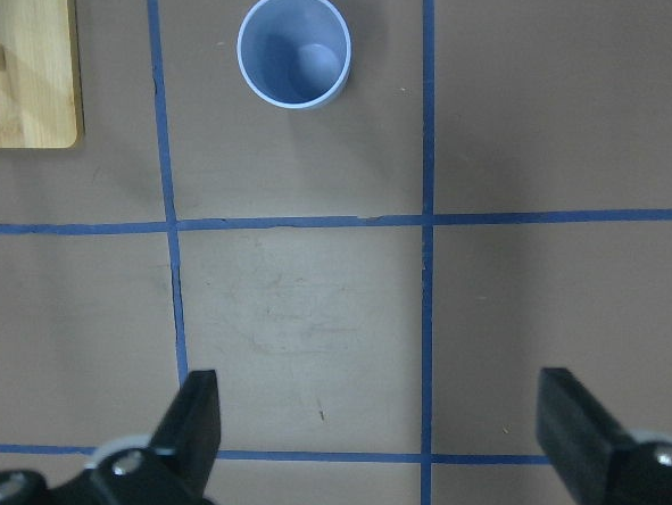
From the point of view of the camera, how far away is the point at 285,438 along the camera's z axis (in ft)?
1.748

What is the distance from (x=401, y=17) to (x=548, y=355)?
33.5 cm

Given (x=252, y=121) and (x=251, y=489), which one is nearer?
(x=252, y=121)

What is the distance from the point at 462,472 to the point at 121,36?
52.2 cm

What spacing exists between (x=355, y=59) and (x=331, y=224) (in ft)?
0.484

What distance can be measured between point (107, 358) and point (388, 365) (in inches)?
10.94

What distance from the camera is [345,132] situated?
0.478 metres

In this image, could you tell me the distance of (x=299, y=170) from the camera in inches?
19.13

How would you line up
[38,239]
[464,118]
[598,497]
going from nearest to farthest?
[598,497], [464,118], [38,239]

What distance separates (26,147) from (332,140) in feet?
0.923

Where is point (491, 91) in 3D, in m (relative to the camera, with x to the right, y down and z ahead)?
(0.136, -0.141, 0.463)

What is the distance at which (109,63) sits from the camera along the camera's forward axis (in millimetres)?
480

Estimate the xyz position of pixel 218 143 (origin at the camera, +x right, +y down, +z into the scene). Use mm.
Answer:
(-107, -99, 486)

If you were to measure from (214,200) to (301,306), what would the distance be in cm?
12.9

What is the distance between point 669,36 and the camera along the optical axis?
0.446 m

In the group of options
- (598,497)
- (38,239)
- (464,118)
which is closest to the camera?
(598,497)

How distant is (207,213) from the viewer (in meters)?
0.498

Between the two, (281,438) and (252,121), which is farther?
(281,438)

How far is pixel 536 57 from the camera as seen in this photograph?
17.95 inches

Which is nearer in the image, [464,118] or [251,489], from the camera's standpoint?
[464,118]

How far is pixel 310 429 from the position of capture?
20.84 inches

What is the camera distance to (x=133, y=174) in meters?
0.496

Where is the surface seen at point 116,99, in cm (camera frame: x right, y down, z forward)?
(-20.0, -14.0, 48.5)
